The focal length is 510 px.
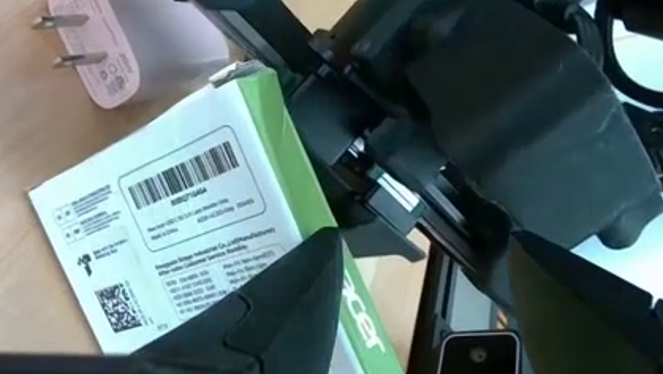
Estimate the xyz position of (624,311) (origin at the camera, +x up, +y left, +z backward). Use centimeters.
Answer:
(-1.7, -3.9, -6.7)

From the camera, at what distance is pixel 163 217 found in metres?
0.123

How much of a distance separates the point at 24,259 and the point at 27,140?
34 mm

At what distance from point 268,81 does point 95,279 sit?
74 mm

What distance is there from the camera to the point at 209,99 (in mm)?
107

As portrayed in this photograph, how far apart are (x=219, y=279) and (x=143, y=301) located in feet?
0.090

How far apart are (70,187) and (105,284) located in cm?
2.7

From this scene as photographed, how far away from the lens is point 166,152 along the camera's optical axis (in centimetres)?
11.6

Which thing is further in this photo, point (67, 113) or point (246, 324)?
point (67, 113)

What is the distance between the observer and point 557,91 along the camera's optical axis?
100 mm

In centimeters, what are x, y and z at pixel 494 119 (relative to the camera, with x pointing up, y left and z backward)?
(1.4, -3.4, -10.4)

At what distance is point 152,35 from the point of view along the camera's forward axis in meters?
0.164

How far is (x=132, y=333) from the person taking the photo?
140 mm

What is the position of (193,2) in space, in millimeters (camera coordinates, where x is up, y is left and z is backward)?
(42, 31, -116)

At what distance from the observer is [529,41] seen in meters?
0.109

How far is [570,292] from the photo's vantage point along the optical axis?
75 millimetres

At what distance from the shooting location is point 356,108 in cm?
14.1

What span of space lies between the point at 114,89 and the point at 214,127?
74 millimetres

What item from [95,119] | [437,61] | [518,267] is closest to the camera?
[518,267]

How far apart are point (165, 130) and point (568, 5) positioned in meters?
0.108

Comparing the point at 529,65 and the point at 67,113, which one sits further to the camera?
the point at 67,113

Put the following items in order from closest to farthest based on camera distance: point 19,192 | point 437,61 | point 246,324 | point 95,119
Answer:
point 246,324 → point 437,61 → point 19,192 → point 95,119

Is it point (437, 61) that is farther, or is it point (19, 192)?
point (19, 192)
